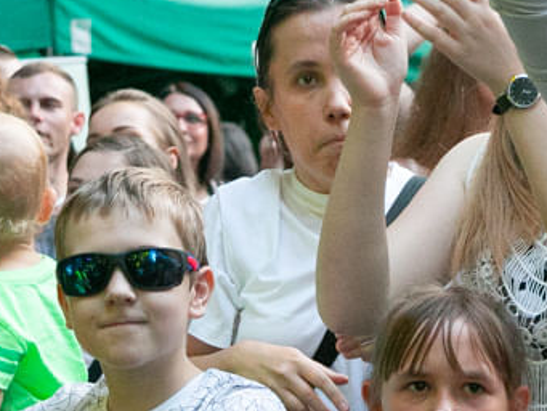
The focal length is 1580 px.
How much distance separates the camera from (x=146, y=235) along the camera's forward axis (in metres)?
2.87

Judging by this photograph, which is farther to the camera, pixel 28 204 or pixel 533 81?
pixel 28 204

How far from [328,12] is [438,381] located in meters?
0.86

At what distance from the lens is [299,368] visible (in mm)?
2867

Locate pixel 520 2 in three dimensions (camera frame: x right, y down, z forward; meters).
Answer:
(0.34, -0.28, 2.23)

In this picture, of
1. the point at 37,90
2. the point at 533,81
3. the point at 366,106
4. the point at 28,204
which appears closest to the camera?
the point at 533,81

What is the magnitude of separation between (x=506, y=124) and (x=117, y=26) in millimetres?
7631

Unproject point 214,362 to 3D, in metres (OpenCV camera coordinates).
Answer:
(-0.11, 0.30, 3.00)

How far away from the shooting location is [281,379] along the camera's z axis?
2.85m

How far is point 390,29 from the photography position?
115 inches

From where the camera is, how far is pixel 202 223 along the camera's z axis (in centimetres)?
313

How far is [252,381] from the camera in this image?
112 inches

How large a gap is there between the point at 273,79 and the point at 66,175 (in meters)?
2.79

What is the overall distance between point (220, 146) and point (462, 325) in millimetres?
5504

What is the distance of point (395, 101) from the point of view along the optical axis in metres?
2.85

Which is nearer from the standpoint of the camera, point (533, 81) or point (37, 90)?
point (533, 81)

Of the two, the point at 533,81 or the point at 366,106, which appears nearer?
the point at 533,81

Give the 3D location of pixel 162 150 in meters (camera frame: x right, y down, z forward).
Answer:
(-0.39, -0.20, 5.60)

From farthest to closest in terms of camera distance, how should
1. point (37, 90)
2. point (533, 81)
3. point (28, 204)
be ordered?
point (37, 90) > point (28, 204) > point (533, 81)

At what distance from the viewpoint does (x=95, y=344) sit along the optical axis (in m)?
2.78

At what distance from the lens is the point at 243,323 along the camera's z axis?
10.5ft

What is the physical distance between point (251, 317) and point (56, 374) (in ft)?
1.46

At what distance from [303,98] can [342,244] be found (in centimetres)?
53
